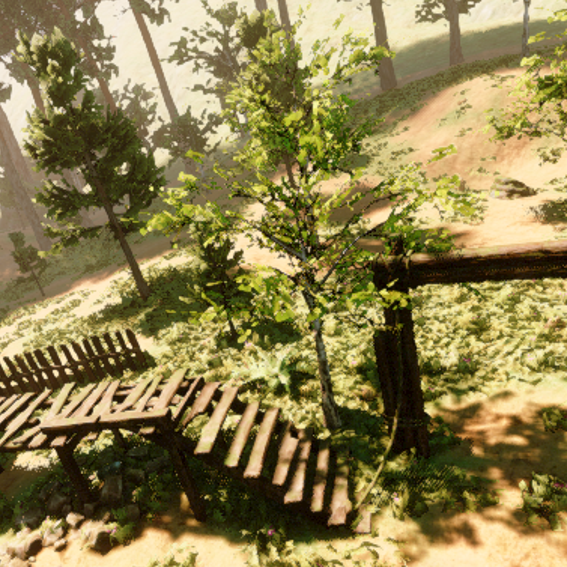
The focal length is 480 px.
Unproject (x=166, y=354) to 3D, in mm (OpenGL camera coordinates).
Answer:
(-3382, -2071, -13299)

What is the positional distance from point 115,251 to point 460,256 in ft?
90.3

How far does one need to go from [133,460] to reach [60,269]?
26.1 m

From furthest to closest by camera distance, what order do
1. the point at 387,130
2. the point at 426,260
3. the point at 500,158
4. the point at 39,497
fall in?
the point at 387,130
the point at 500,158
the point at 39,497
the point at 426,260

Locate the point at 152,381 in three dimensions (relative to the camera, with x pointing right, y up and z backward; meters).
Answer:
(-2.35, -1.77, -8.21)

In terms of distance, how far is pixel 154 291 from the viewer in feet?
59.4

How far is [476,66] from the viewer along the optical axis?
107 feet

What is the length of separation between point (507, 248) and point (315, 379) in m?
5.26

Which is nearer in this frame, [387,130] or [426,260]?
[426,260]

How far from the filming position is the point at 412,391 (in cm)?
746

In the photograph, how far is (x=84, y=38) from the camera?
32.8 m

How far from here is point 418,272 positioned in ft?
21.8

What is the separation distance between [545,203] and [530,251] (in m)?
15.3

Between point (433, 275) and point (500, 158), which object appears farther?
point (500, 158)

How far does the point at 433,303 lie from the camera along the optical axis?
532 inches

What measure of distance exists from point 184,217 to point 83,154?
34.3 feet

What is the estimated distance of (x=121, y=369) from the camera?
1334cm

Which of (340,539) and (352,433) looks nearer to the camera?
(340,539)

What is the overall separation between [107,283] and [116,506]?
53.7ft

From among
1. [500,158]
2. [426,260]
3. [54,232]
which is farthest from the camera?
[500,158]

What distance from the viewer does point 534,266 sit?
5952 mm

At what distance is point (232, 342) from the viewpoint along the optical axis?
13.3 m

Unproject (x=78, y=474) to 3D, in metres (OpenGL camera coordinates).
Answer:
(-3.41, -3.18, -7.29)
